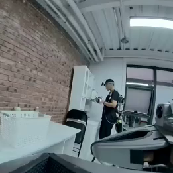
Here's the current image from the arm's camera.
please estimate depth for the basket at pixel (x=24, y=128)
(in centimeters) Approx. 49.0 centimeters
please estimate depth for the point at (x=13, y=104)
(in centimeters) Approx. 90.0 centimeters
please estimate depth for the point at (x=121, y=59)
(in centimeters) Approx. 338.2 centimeters
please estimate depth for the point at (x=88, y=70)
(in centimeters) Approx. 237.4 centimeters
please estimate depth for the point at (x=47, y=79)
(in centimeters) Approx. 147.8 centimeters
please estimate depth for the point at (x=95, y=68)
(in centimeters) Approx. 345.0 centimeters
